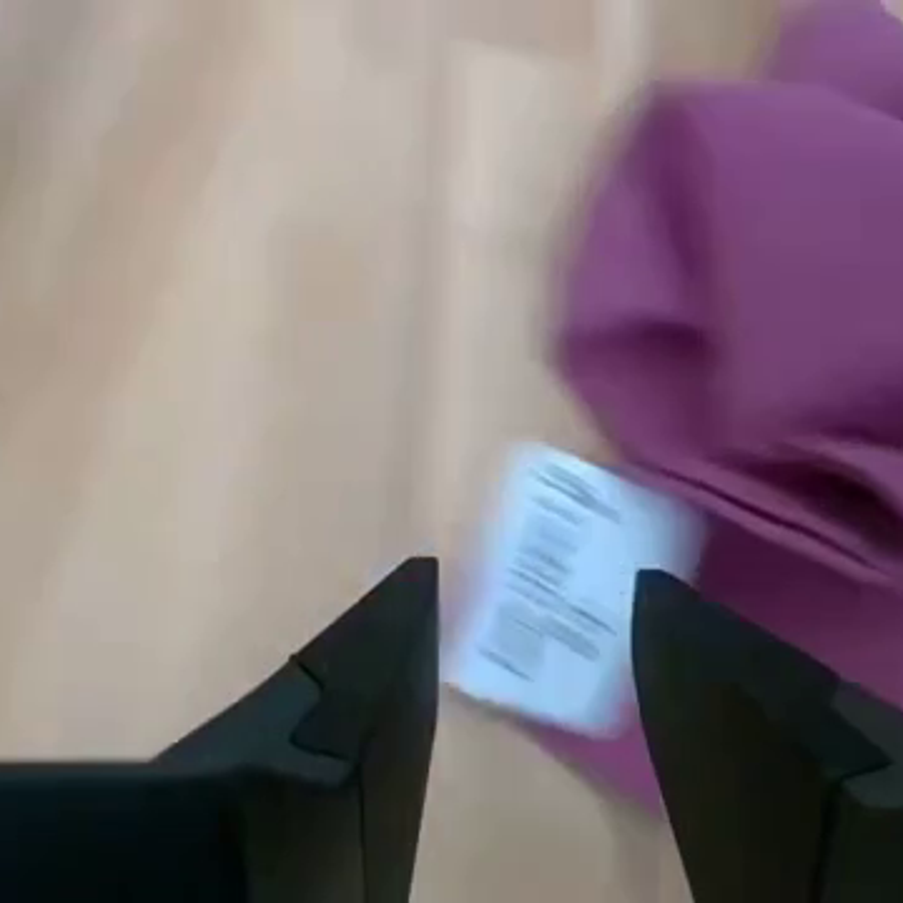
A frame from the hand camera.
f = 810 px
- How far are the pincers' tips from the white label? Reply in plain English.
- Around 6.4 centimeters, I'd say.
